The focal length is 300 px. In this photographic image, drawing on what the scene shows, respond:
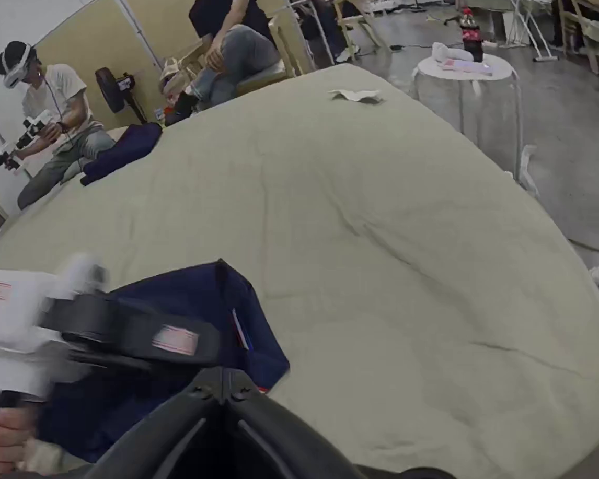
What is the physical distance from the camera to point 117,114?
1723 mm

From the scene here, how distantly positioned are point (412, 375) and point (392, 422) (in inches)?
1.62

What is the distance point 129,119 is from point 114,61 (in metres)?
0.458

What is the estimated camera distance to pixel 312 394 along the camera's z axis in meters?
0.229

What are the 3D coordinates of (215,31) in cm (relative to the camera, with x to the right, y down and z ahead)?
(-39.3, -117.4, 135.5)

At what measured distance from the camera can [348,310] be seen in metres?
0.281

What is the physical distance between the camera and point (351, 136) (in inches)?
20.88

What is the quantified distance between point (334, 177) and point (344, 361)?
28.2 centimetres

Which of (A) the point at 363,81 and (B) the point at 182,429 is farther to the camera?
(A) the point at 363,81

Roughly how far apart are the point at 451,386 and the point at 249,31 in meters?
1.365

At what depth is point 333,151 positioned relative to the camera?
1.655ft

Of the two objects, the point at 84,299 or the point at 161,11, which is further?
the point at 161,11

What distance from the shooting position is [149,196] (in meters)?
0.590

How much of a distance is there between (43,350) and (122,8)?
226.6 cm

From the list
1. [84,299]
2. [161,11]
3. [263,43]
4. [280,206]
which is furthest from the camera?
[161,11]

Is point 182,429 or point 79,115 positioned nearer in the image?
point 182,429

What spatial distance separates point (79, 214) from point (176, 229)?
47.6 cm

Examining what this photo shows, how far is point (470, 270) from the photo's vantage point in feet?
0.900

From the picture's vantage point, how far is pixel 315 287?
12.18 inches

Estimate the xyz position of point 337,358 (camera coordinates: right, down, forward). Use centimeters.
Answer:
(3.7, 10.2, 24.8)

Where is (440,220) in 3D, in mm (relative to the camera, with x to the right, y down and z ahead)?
(167, -23, 332)

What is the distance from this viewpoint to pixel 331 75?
2.920 ft

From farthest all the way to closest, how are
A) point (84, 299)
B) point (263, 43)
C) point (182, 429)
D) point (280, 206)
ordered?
1. point (263, 43)
2. point (280, 206)
3. point (84, 299)
4. point (182, 429)
